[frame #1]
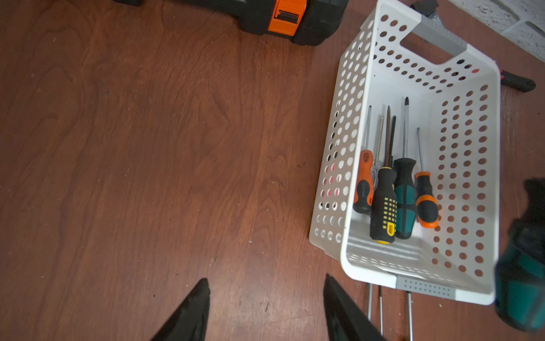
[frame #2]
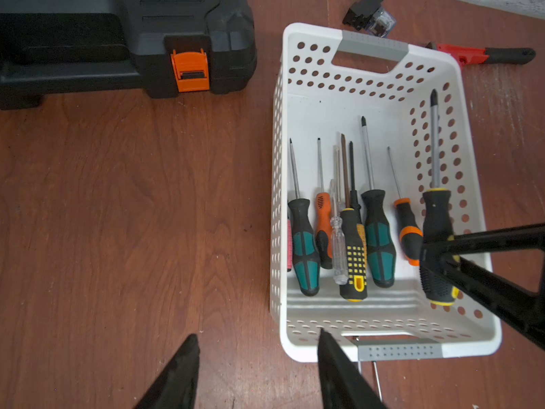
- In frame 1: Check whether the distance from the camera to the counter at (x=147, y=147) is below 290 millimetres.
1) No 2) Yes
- 2
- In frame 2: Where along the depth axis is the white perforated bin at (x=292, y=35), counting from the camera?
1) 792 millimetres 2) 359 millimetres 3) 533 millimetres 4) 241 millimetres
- 4
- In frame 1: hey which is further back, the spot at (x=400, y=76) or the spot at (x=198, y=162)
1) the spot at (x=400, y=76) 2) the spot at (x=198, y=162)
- 1
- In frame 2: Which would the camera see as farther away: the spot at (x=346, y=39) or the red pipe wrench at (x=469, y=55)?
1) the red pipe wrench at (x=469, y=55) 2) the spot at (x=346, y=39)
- 1
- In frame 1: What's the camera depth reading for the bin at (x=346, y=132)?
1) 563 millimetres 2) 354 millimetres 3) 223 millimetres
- 3
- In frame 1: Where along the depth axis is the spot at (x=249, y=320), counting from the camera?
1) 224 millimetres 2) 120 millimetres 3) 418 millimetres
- 1
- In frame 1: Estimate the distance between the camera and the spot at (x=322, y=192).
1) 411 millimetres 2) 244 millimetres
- 2
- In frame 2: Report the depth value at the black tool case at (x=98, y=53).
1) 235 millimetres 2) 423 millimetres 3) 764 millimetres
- 1
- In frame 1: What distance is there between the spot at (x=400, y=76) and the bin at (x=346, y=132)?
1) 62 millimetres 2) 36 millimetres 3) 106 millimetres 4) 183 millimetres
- 4
